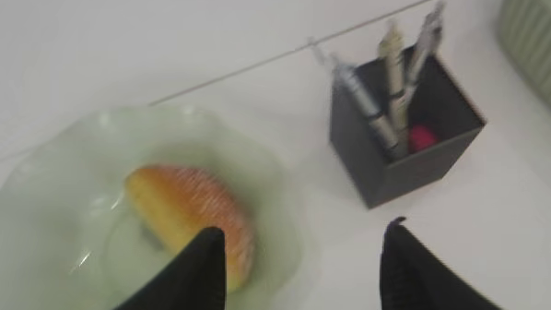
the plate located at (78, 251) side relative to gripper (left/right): left
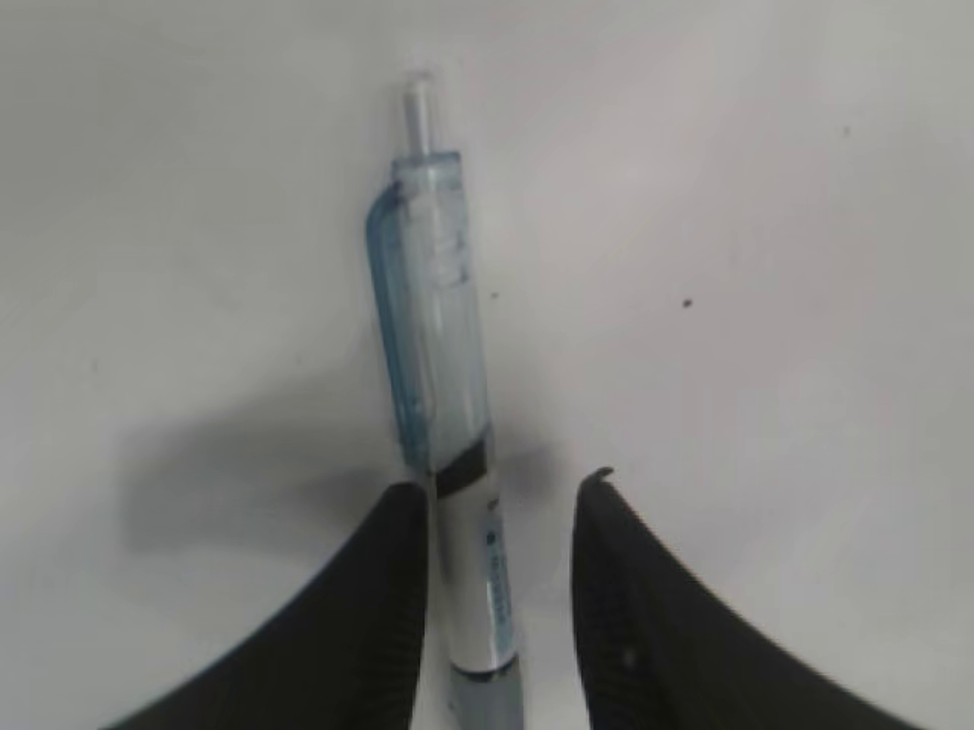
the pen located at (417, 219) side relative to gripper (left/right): left
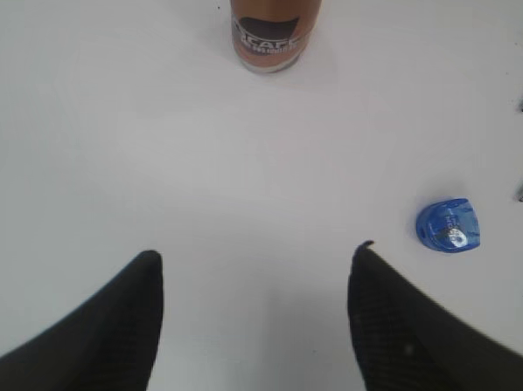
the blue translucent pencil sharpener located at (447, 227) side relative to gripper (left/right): right
